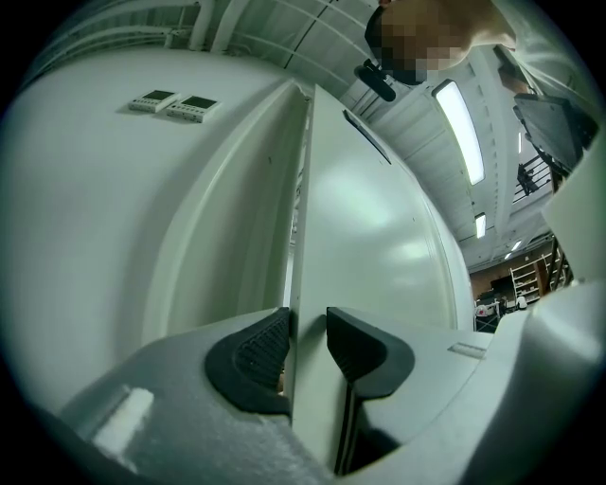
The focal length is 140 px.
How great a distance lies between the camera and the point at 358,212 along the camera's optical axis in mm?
156

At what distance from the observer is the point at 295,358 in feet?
0.273

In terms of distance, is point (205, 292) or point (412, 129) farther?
point (412, 129)

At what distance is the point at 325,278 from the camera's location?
0.112 meters

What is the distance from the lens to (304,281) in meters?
0.103

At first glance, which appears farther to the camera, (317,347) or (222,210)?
(222,210)

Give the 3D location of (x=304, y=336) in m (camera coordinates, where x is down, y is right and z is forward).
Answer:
(0.070, -0.001, 0.092)

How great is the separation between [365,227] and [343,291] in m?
0.078

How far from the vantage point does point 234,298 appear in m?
0.116

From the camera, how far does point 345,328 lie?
0.073 m

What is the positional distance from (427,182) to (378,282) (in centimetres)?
204.4

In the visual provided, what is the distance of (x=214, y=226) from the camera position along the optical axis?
129 mm

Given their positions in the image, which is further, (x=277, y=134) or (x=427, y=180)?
(x=427, y=180)

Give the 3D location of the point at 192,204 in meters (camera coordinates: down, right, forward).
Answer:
(-0.038, -0.119, 0.124)

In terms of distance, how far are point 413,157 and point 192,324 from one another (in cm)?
188.2

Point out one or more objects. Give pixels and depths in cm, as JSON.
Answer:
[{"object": "door", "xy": [379, 246], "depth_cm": 16.0}]

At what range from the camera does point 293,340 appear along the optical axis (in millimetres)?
90

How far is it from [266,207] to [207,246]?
0.257 ft
